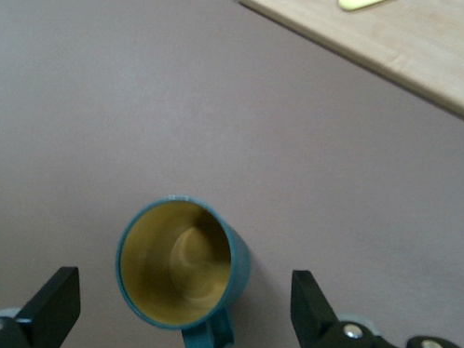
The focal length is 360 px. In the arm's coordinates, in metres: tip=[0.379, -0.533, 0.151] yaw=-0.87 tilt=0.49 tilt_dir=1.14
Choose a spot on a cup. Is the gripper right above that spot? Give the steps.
Cup: pixel (182, 260)
Going straight down, the gripper lands at: (235, 286)
Offset right in the picture: about -0.051 m
Offset up in the picture: about 0.023 m
Picture right, in the arm's axes = (cos(yaw), sin(yaw)) = (cos(-0.87), sin(-0.87)) = (0.645, -0.764)
Picture up, in the arm's axes = (-sin(yaw), cos(yaw)) = (0.764, 0.645)
Move = offset right * picture right + offset up * picture up = -0.051 * (0.645, -0.764) + 0.023 * (0.764, 0.645) = (-0.015, 0.054) m
New position = tip + move = (0.379, -0.533) + (-0.015, 0.054) = (0.364, -0.479) m
Length of the move = sqrt((-0.015)^2 + 0.054^2) = 0.056 m
Lined up (within 0.02 m)? 0.056 >= 0.02, so no
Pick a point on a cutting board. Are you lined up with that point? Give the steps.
Cutting board: pixel (434, 39)
Going straight down, the gripper lands at: (235, 286)
Offset right in the picture: about 0.192 m
Offset up in the picture: about 0.206 m
Picture right, in the arm's axes = (cos(yaw), sin(yaw)) = (cos(-0.87), sin(-0.87)) = (0.645, -0.764)
Picture up, in the arm's axes = (-sin(yaw), cos(yaw)) = (0.764, 0.645)
Move = offset right * picture right + offset up * picture up = 0.192 * (0.645, -0.764) + 0.206 * (0.764, 0.645) = (0.281, -0.014) m
New position = tip + move = (0.379, -0.533) + (0.281, -0.014) = (0.660, -0.547) m
Length of the move = sqrt(0.281^2 + (-0.014)^2) = 0.281 m
Lined up (within 0.02 m)? 0.281 >= 0.02, so no
